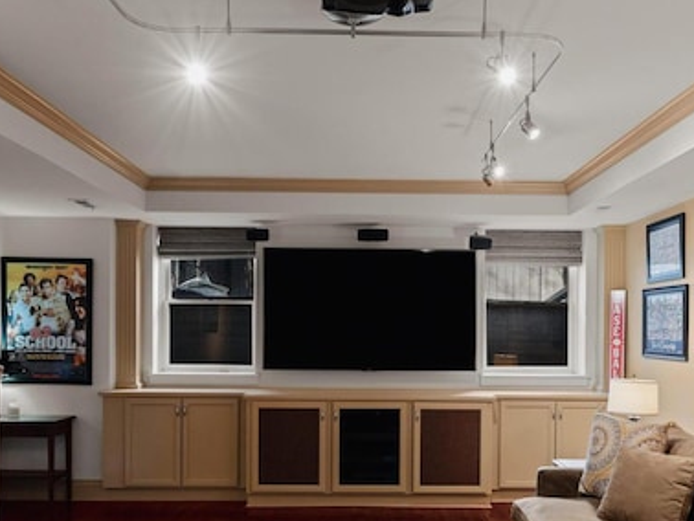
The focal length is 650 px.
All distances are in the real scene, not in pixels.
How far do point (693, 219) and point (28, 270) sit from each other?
5014 mm

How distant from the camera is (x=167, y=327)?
573cm

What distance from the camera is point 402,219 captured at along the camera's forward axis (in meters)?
5.18

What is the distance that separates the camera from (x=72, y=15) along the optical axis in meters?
2.46

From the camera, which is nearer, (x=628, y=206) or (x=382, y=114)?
(x=382, y=114)

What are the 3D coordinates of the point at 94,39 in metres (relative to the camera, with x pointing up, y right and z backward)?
(0.85, -0.97, -2.65)

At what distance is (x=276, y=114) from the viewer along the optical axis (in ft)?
11.4

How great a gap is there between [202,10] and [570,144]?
2.40 meters

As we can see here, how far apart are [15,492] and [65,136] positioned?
3149 millimetres

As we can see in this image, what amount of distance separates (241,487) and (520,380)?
2.53 metres

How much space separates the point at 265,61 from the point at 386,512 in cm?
347

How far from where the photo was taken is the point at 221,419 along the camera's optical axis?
16.9 feet

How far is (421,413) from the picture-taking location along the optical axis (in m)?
5.00

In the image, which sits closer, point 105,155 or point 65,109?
point 65,109

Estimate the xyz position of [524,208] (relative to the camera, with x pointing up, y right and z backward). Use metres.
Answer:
(0.40, 1.39, -5.05)

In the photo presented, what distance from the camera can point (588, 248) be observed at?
5582 mm

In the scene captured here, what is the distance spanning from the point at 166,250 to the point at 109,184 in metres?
1.34

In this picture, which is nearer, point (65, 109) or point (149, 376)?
point (65, 109)

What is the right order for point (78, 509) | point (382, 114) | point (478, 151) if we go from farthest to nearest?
point (78, 509)
point (478, 151)
point (382, 114)

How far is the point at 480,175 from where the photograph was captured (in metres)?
4.72

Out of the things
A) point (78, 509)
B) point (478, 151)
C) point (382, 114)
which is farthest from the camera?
point (78, 509)

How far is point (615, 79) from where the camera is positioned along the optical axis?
292cm

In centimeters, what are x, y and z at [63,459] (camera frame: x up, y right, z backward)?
(-162, -229, -525)
